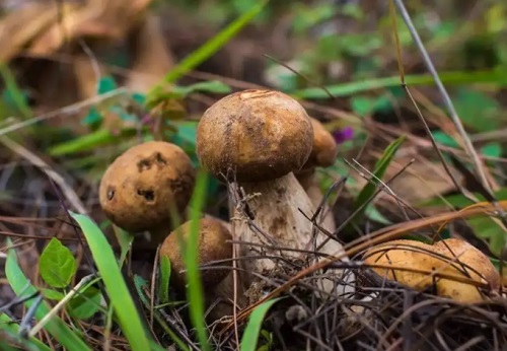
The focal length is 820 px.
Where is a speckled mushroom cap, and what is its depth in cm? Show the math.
Position in the image: (255, 136)
Edge pixels: (197, 141), (312, 130)
Span in the image = √((312 − 197)² + (141 − 130)²) = 116 px
Real span ≈ 4.1 cm
Distance = focal length × real span ÷ span in the image = 820 × 4.1 ÷ 116 = 29.0 cm
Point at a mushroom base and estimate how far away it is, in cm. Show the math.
Position in the image: (278, 227)
Edge pixels: (246, 183), (328, 291)
Span in the image = √((328 − 246)² + (291 − 183)²) = 136 px
Real span ≈ 5.2 cm
Distance = focal length × real span ÷ span in the image = 820 × 5.2 ÷ 136 = 31.4 cm
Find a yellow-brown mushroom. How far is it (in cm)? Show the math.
Position in the image: (264, 171)
Edge pixels: (241, 92), (286, 257)
Span in the image = √((286 − 241)² + (257 − 92)²) = 171 px
Real span ≈ 6.1 cm
Distance = focal length × real span ÷ span in the image = 820 × 6.1 ÷ 171 = 29.3 cm
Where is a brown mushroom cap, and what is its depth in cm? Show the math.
Position in the image: (435, 264)
Edge pixels: (365, 255), (499, 278)
Span in the image = √((499 − 365)² + (278 − 255)²) = 136 px
Real span ≈ 4.5 cm
Distance = focal length × real span ÷ span in the image = 820 × 4.5 ÷ 136 = 27.1 cm
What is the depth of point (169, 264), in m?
0.291
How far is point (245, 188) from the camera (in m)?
0.314
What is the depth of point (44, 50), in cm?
53.0
